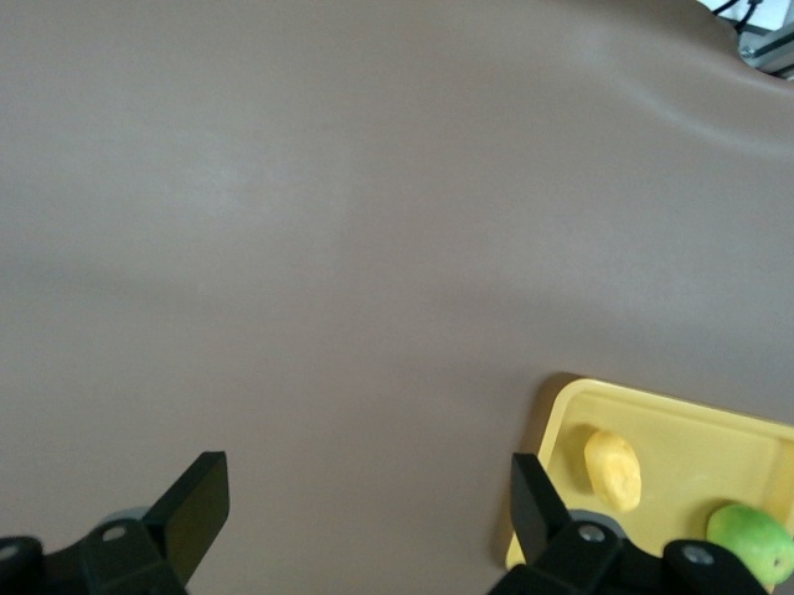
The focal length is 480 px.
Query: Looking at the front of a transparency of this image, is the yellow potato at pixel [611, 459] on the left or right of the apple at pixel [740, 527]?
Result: left
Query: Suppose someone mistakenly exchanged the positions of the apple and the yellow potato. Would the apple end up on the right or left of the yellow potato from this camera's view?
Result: left
